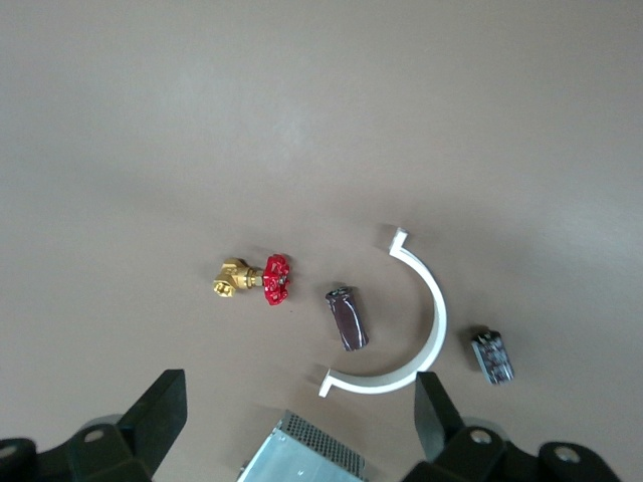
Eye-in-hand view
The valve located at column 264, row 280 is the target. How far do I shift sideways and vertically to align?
left by 48 mm; up by 9 mm
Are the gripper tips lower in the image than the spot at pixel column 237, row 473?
no
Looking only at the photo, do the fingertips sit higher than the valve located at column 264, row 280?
no
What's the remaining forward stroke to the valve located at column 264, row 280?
216 mm
